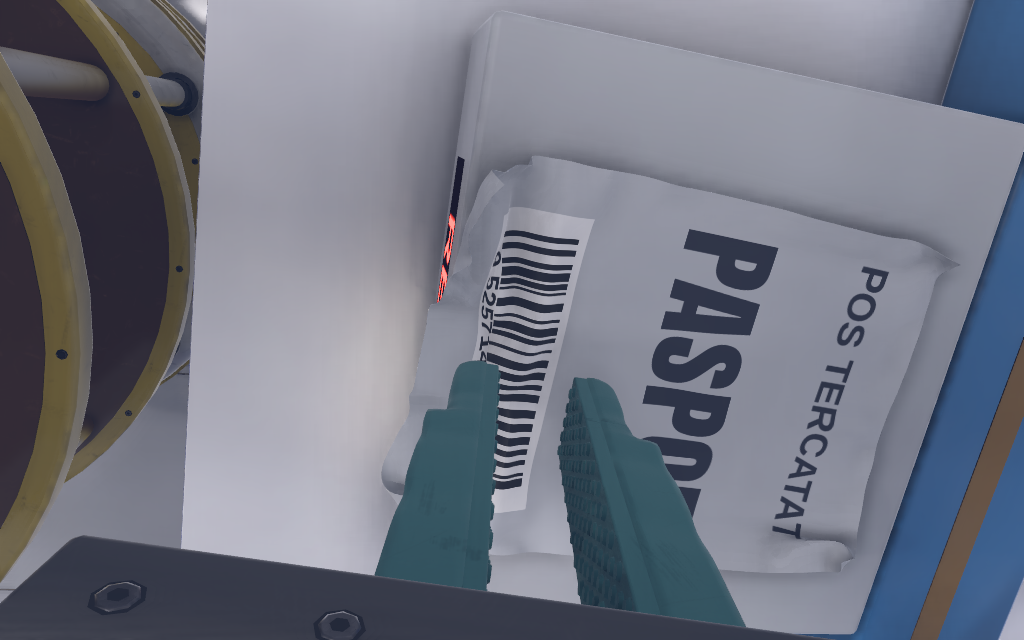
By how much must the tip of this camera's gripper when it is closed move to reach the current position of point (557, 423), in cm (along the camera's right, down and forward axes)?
(1.1, 1.2, 5.2)

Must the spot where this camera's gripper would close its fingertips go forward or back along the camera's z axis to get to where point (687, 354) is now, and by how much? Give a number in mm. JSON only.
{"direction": "forward", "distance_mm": 56}

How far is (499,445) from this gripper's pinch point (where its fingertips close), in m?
0.051

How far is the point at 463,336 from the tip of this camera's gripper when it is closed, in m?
0.043

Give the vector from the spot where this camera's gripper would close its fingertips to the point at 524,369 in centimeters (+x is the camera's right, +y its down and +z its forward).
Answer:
(-0.1, -0.8, 4.0)

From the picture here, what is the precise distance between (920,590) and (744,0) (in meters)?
0.261

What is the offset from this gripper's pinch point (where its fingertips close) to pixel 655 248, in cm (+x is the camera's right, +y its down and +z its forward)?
(4.4, -4.9, 4.3)

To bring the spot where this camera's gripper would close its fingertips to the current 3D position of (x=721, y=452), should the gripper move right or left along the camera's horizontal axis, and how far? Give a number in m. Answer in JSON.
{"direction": "right", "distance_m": 0.075}

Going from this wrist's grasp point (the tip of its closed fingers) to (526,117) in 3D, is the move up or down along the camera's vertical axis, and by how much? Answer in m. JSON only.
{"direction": "up", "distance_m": 0.088}

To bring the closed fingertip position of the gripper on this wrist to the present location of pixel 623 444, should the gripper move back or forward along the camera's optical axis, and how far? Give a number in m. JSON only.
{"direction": "back", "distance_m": 0.044}

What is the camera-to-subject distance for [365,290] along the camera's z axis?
0.865ft

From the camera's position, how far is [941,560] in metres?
0.291

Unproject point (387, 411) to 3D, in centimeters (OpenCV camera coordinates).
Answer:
(-5.2, 3.8, 27.9)

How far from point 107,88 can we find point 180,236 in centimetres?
12.7

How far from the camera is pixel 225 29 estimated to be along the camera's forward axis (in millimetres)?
230

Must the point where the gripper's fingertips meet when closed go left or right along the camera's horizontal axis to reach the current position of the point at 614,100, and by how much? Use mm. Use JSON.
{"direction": "right", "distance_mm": 28}

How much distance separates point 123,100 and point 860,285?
0.559m

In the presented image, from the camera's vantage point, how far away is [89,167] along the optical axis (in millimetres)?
553

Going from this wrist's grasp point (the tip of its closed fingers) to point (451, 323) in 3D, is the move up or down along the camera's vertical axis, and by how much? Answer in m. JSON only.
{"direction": "up", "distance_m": 0.024}

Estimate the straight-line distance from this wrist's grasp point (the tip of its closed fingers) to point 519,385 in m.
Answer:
0.045
